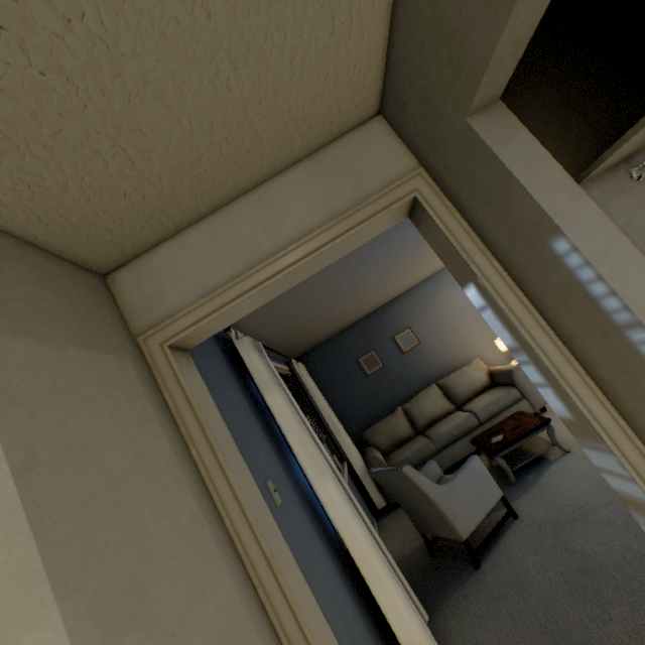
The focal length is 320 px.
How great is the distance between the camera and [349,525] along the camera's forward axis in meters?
1.93

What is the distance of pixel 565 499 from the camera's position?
2537 mm

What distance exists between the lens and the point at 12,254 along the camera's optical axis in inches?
35.2

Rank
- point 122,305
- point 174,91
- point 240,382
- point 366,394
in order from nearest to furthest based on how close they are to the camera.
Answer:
point 174,91 < point 122,305 < point 240,382 < point 366,394

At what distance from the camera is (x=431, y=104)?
1043 millimetres

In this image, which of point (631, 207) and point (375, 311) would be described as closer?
point (631, 207)

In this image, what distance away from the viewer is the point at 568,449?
3109 millimetres

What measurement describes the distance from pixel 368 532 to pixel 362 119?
2.25 metres

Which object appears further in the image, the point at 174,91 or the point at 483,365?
the point at 483,365

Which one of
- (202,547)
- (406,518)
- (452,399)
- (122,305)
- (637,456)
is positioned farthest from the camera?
(452,399)

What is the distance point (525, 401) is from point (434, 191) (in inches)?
160

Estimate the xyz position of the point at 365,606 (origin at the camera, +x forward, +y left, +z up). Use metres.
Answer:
(1.93, -0.26, -1.70)

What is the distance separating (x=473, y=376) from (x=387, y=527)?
8.04 feet

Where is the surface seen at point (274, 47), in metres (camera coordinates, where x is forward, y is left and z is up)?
(0.89, 0.13, 0.75)

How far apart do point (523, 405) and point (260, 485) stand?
401 cm

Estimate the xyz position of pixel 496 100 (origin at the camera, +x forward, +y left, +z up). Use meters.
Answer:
(0.96, -0.52, 0.66)

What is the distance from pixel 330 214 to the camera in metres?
1.28

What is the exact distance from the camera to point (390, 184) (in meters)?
1.28

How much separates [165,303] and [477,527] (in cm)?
316

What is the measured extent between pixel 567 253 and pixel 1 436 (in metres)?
1.37

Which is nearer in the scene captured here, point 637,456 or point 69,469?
point 69,469

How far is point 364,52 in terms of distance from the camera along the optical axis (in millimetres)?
1054

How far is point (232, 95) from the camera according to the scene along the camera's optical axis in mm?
937
